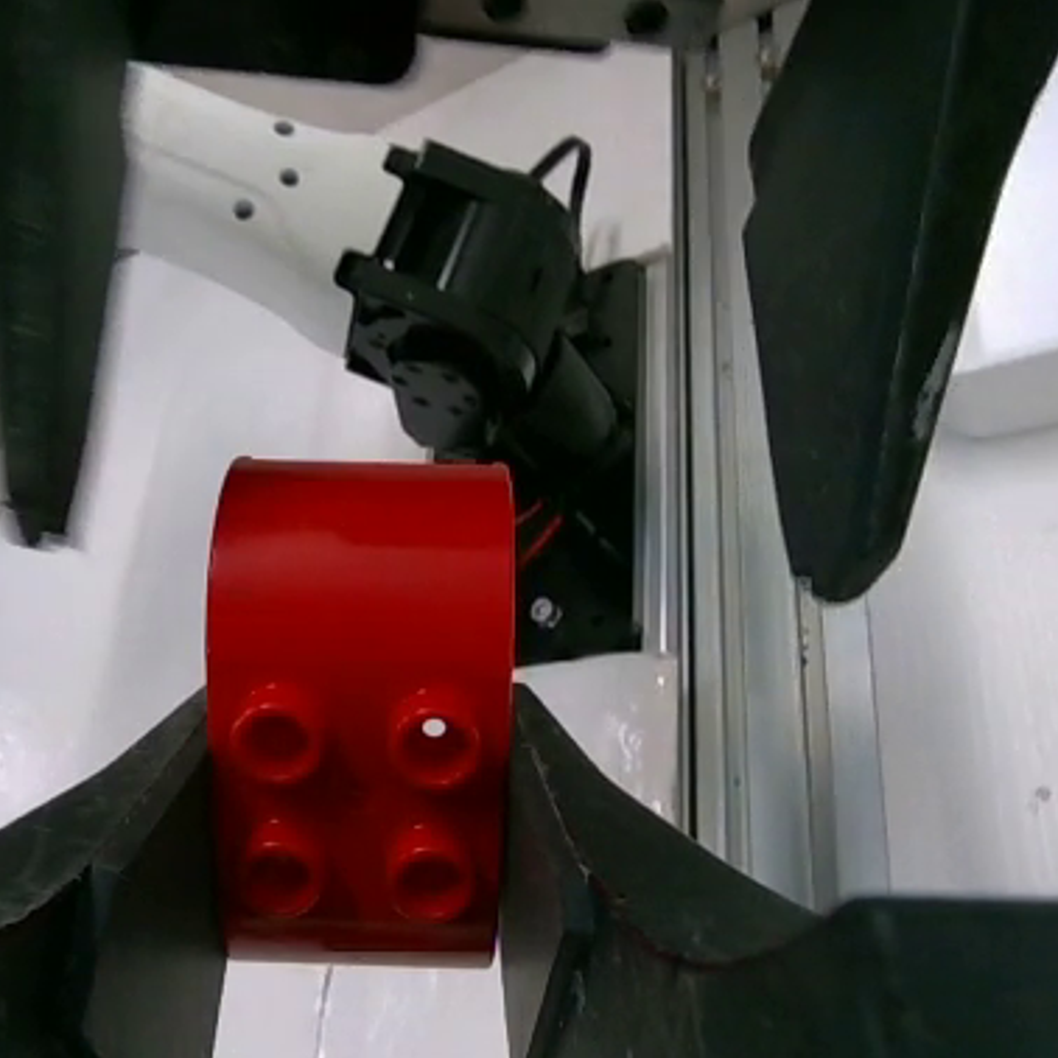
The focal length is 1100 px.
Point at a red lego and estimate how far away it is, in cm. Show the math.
Location: (365, 577)
Endpoints: (355, 957), (363, 465)
Apparent size = √((363 - 355)² + (957 - 465)²) = 492 px
Actual size ≈ 5.4 cm
Distance from the camera = focal length × actual size / apparent size = 1100 × 5.4 / 492 = 12.1 cm
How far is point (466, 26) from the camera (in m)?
0.150
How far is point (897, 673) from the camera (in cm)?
36.2
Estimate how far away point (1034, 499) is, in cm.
36.2
